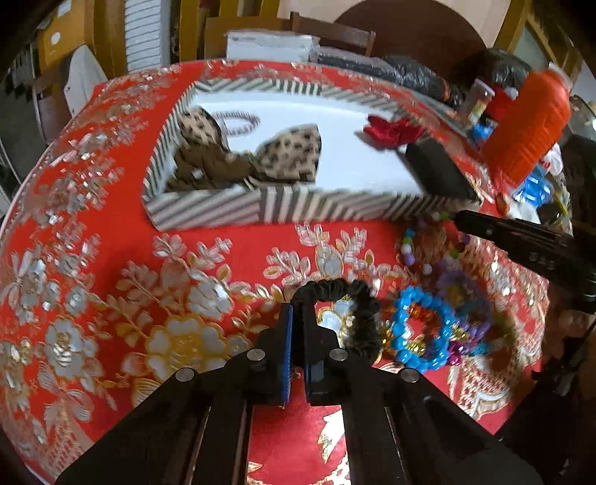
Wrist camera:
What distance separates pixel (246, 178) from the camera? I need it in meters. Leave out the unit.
0.181

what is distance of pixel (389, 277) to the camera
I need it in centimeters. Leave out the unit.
16.8

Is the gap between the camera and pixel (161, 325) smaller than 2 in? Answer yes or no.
no

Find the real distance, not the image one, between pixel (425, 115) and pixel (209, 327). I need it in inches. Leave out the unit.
24.0

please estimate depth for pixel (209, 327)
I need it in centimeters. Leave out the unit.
12.6

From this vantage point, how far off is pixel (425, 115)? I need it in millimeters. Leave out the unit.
431

